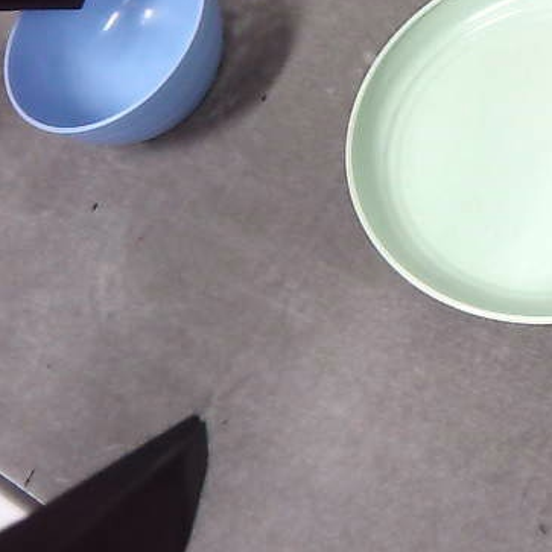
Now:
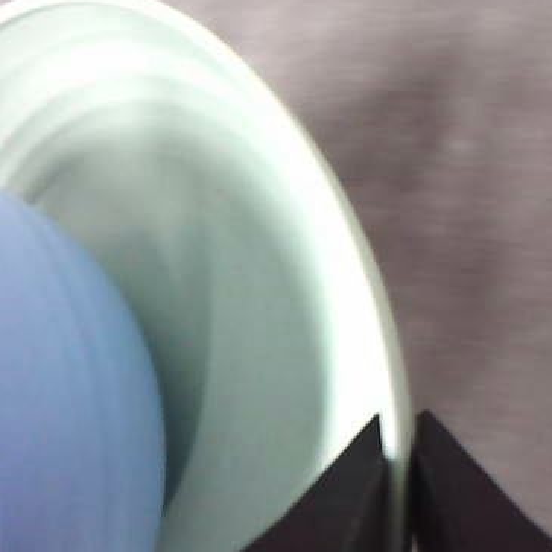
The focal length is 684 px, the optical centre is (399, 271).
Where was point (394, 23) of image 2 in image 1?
out of view
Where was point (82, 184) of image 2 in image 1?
out of view
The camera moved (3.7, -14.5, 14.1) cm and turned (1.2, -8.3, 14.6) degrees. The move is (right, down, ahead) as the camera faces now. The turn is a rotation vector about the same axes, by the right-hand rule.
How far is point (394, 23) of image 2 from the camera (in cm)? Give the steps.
In image 1: out of view, so can't triangulate
Depth ≈ 29.6 cm
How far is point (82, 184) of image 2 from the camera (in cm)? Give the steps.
In image 1: out of view, so can't triangulate
Depth ≈ 17.1 cm
